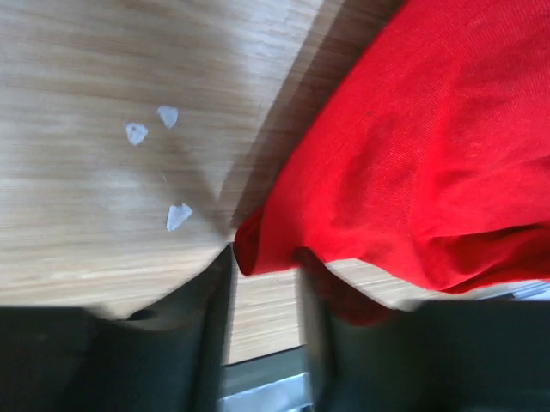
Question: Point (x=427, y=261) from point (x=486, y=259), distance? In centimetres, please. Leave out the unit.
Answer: 4.4

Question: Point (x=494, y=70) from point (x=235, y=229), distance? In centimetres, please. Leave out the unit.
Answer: 10.9

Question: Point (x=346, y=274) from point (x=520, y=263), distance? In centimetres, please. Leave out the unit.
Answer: 11.7

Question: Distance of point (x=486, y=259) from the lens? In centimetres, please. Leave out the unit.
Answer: 21.8

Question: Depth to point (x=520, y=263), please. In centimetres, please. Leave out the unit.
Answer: 22.7

